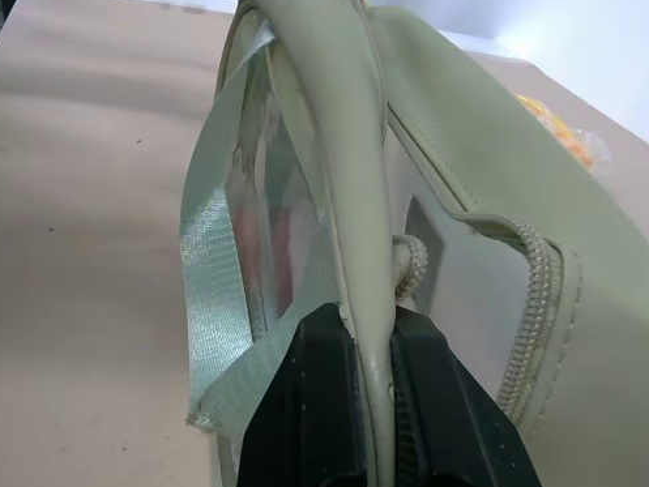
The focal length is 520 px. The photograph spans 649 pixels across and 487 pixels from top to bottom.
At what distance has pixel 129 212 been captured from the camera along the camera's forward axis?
1.013ft

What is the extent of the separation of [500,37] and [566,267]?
0.969 m

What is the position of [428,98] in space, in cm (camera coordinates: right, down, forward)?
(2.5, -3.5, 12.6)

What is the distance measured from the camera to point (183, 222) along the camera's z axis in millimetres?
198

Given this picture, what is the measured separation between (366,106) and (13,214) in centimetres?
25.0

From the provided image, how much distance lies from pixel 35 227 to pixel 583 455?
11.09 inches

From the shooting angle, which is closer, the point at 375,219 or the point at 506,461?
the point at 506,461

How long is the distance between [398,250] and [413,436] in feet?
0.141

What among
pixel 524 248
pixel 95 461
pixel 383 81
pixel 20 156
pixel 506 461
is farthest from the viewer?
pixel 20 156

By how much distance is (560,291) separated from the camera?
0.082 metres

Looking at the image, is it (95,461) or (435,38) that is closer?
(435,38)

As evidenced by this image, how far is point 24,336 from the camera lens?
0.727ft

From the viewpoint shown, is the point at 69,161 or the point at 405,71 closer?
the point at 405,71

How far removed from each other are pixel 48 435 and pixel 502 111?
19.2 cm

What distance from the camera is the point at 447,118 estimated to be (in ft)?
0.397

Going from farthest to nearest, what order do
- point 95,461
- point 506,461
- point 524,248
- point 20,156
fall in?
1. point 20,156
2. point 95,461
3. point 524,248
4. point 506,461

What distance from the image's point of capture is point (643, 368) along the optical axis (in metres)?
0.085

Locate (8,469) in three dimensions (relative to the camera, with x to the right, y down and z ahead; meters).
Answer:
(-0.113, 0.081, 0.177)

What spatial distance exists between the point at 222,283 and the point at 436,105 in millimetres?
100

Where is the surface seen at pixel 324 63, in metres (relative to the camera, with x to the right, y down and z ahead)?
(0.000, -0.041, 0.120)

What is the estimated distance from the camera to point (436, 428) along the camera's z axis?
0.205 ft

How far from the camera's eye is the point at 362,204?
0.095 metres

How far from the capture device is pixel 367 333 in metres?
0.078
